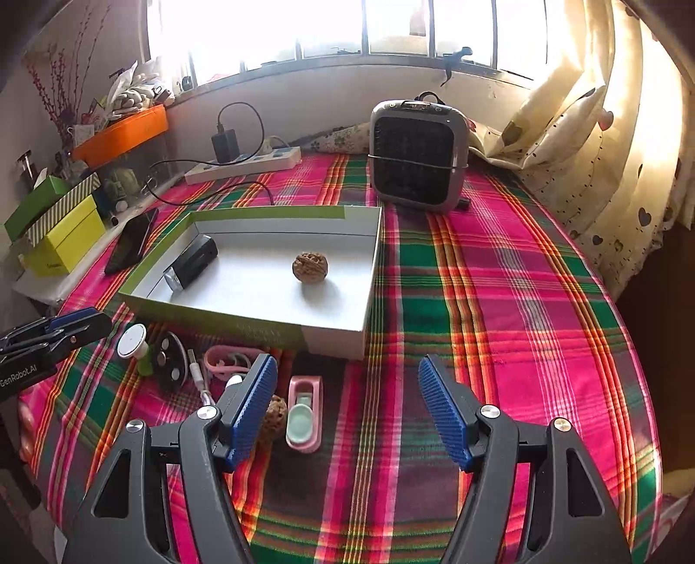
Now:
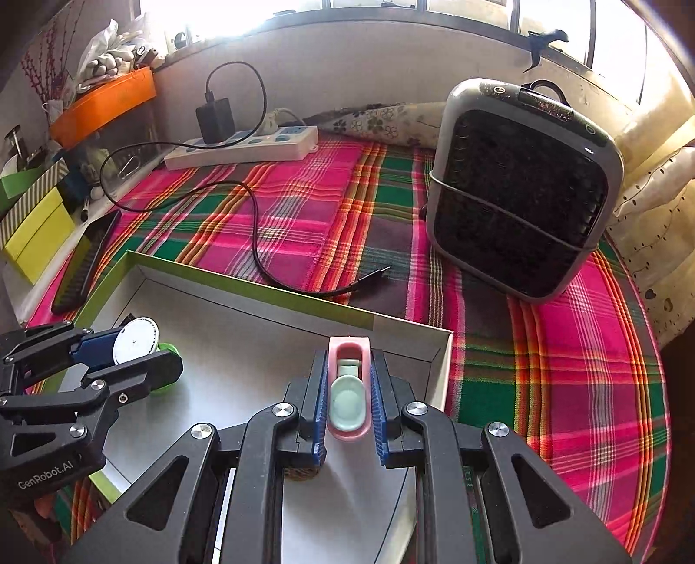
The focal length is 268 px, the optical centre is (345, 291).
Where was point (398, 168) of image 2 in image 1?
[357, 166]
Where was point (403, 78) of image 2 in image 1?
[356, 106]
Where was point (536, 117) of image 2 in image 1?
[409, 112]
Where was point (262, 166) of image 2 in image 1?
[265, 174]
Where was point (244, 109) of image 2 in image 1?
[246, 138]
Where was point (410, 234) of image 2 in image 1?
[365, 194]
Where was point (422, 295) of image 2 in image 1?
hidden
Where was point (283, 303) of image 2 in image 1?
[299, 214]
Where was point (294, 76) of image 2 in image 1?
[279, 111]
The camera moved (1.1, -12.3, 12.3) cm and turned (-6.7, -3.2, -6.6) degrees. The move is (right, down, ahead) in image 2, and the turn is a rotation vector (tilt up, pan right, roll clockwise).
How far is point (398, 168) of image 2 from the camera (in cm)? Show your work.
Match in image 1: (357, 166)
Lens distortion: too large to triangulate
Estimated depth: about 28.9 cm
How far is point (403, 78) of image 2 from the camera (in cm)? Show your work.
Match in image 1: (356, 106)
Lens distortion: too large to triangulate
Estimated depth: about 29.3 cm
